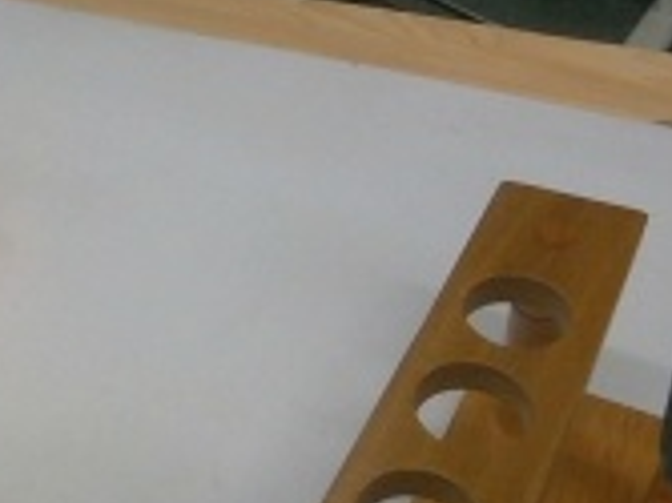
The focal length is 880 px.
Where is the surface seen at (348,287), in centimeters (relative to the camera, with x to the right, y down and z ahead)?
(0.3, 1.3, 33.3)

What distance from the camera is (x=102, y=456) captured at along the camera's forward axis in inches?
10.81

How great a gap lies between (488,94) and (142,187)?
16.7cm

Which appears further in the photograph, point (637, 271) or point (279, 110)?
point (279, 110)

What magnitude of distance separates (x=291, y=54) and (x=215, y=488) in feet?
0.88

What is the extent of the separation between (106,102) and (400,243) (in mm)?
182

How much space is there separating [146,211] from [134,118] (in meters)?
0.08

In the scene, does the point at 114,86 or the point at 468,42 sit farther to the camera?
the point at 468,42

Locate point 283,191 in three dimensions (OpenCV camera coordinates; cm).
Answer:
(-2.3, -2.6, 37.9)

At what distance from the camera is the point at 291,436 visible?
282mm

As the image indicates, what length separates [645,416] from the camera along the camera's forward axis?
0.884ft

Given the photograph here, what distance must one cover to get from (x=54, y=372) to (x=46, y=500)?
5.4 cm

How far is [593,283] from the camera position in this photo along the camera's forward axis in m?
0.21

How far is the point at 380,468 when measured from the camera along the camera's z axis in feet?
0.56

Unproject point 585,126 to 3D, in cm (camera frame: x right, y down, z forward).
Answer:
(10.4, -5.4, 40.8)

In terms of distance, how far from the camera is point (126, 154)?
0.40 metres

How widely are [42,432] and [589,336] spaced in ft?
0.58

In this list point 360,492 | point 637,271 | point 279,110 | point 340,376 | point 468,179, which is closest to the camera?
point 360,492

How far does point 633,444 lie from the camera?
26.2 centimetres

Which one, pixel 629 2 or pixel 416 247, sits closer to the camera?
pixel 416 247

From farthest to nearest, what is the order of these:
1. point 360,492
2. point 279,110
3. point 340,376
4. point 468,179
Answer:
point 279,110 > point 468,179 > point 340,376 > point 360,492

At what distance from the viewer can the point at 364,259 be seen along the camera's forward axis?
1.130ft

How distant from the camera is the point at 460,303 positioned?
0.21 meters
